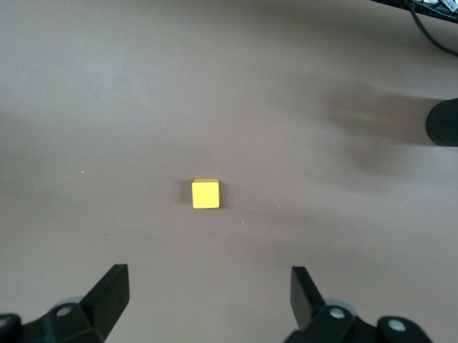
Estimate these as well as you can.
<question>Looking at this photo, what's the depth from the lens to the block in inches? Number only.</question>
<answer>20.6</answer>
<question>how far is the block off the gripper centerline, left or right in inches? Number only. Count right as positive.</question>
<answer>-1.3</answer>
